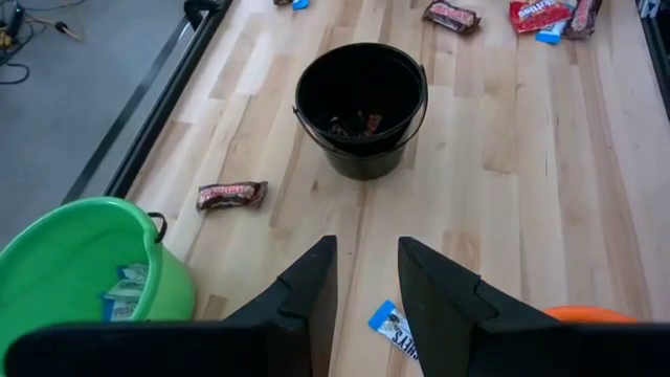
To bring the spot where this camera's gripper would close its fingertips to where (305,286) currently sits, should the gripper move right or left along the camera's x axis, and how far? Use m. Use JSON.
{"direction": "left", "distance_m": 0.017}

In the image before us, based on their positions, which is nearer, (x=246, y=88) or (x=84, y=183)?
(x=246, y=88)

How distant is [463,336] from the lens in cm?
6.3

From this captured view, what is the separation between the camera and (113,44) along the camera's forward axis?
82.19 inches

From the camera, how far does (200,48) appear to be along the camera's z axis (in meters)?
0.62

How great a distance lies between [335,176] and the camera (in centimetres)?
46.7

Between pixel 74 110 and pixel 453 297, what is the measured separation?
235.7 centimetres

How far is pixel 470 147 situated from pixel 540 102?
13.1cm

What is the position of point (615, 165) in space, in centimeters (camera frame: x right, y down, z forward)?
(35.0, -3.3, 42.3)

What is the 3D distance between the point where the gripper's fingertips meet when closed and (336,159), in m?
0.32

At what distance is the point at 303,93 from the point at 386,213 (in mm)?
179

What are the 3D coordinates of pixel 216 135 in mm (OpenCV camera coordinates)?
(-190, -87, 527)

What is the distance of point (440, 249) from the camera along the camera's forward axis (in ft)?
1.32

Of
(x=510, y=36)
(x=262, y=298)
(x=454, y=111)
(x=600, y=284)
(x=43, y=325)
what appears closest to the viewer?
(x=262, y=298)

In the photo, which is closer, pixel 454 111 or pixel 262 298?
pixel 262 298

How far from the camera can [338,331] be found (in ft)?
1.23

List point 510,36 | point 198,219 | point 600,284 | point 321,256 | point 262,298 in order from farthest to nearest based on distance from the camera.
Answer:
1. point 510,36
2. point 198,219
3. point 600,284
4. point 321,256
5. point 262,298

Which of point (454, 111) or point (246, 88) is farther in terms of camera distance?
point (246, 88)

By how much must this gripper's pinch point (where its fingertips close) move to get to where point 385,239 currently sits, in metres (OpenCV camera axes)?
(0.048, 0.039, 0.307)

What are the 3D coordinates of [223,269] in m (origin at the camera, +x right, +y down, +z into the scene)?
(-0.143, 0.097, 0.423)

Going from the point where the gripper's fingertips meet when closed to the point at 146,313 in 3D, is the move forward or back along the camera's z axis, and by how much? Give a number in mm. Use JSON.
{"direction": "forward", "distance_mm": 167}

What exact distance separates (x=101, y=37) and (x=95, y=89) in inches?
19.10

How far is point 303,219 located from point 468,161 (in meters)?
0.23

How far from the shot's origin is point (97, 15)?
225.5 centimetres

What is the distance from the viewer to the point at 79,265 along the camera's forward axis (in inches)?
14.42

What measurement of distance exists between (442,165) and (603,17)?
1.289 ft

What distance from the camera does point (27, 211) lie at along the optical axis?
5.135ft
